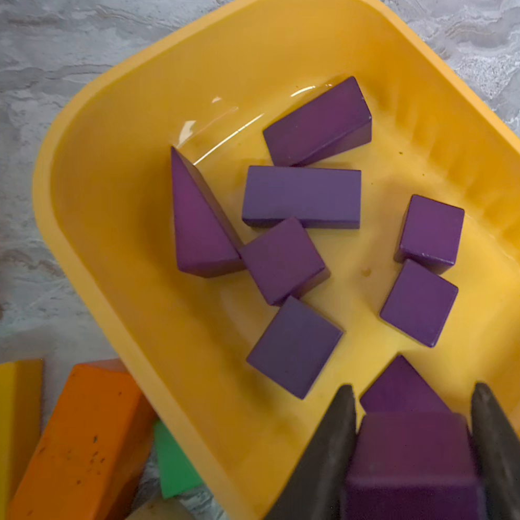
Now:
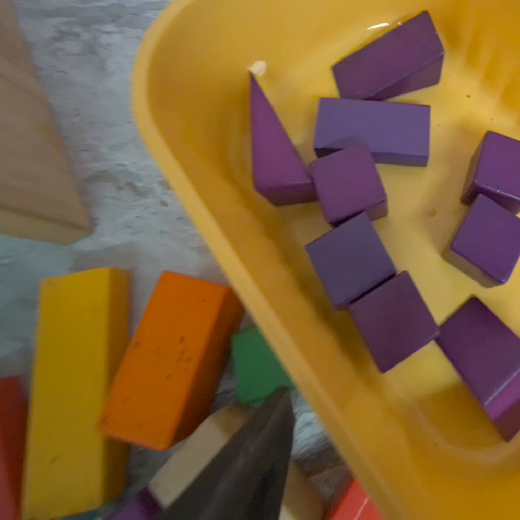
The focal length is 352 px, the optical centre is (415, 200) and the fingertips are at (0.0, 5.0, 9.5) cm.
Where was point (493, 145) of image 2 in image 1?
[418, 208]
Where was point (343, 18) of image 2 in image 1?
[273, 83]
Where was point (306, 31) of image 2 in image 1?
[234, 99]
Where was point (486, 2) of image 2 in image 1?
[408, 70]
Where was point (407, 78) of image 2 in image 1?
[337, 141]
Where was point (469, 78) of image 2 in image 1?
[400, 136]
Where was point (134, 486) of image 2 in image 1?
out of view
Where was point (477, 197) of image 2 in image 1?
[405, 260]
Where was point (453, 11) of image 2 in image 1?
[380, 75]
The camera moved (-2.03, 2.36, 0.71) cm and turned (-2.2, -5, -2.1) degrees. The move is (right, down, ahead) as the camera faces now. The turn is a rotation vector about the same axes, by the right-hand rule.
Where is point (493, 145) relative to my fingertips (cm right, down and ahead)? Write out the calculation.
In image 1: (418, 208)
Lens distortion: small, but non-square pixels can throw off triangulation
Estimated depth ≈ 17.1 cm
Right of the camera ≈ 3.8 cm
Down from the camera ≈ -2.5 cm
From the fingertips = (right, down, depth) − fingertips = (3.8, -2.5, 17.1) − (0.0, 5.0, 9.5) = (3.8, -7.5, 7.6) cm
Between the fingers? no
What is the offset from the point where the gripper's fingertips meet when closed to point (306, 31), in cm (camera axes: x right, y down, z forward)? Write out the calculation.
In image 1: (234, 99)
Lens distortion: small, but non-square pixels can throw off triangulation
Estimated depth ≈ 19.1 cm
Right of the camera ≈ -5.9 cm
Down from the camera ≈ -8.6 cm
From the fingertips = (right, down, depth) − fingertips = (-5.9, -8.6, 19.1) − (0.0, 5.0, 9.5) = (-5.9, -13.6, 9.6) cm
Between the fingers? no
